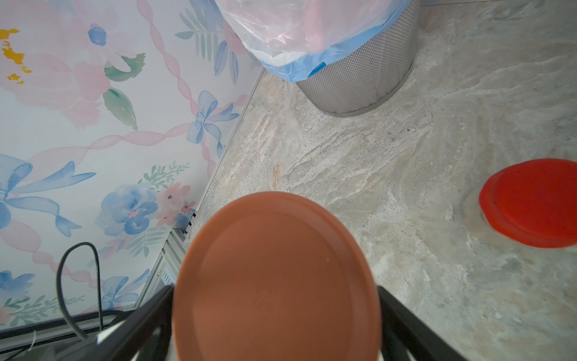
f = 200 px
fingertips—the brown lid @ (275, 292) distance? 2.4 centimeters
